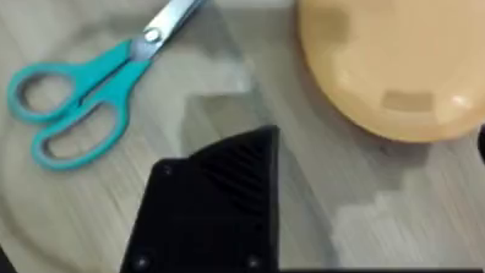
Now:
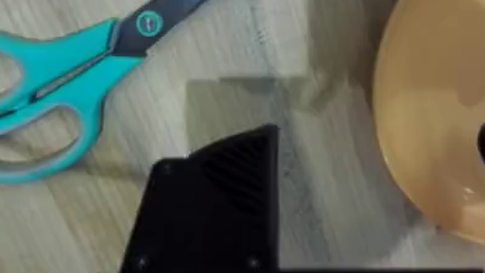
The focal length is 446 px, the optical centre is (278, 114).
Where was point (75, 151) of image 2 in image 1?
[113, 134]
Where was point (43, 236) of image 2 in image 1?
[94, 214]
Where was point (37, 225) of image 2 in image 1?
[88, 206]
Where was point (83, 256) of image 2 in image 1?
[126, 224]
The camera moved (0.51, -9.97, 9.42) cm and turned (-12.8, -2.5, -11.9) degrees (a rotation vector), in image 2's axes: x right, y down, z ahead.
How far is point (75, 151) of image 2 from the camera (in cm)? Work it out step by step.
Same point in image 1: (113, 134)
Lens distortion: small
With the camera's turn undone = (113, 134) rotated by (12.8, 2.5, 11.9) degrees = (141, 2)
Disparity in y = 2 - 151 = -149 px
Pixels from centre = 2 - 114 = -112 px
Depth = (focal length * move down - pixels from centre * move ahead) / disparity = (446 * (-9.97) - (-112) * 9.42) / (-149) = (-4446.62 - (-1055.04)) / (-149) = -3391.58 / (-149) = 22.8 cm
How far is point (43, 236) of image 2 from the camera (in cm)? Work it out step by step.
Same point in image 1: (94, 214)
Lens distortion: small
With the camera's turn undone = (94, 214) rotated by (12.8, 2.5, 11.9) degrees = (113, 76)
Disparity in y = 76 - 236 = -160 px
Pixels from centre = 76 - 114 = -38 px
Depth = (focal length * move down - pixels from centre * move ahead) / disparity = (446 * (-9.97) - (-38) * 9.42) / (-160) = (-4446.62 - (-357.96)) / (-160) = -4088.66 / (-160) = 25.6 cm
